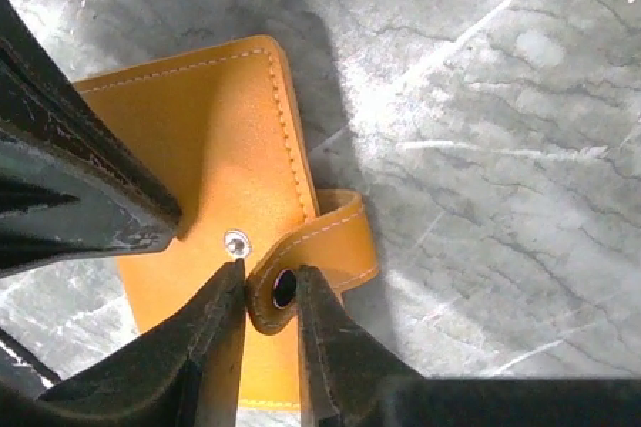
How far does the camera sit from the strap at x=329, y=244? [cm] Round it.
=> 15 cm
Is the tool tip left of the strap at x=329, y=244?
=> yes
